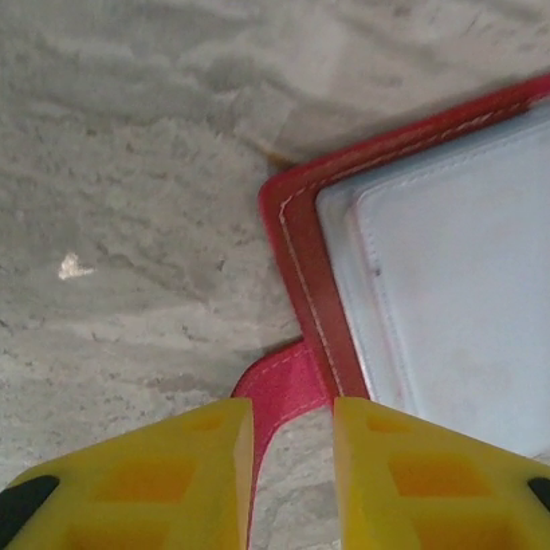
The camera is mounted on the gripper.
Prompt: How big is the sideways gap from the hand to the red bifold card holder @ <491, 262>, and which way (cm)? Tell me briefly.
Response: About 4.3 centimetres to the right.

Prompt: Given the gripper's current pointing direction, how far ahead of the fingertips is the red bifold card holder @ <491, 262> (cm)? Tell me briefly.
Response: Roughly 3.1 centimetres.

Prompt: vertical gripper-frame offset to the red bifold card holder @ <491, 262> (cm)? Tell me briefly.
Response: 1.6 centimetres up relative to the gripper axis.

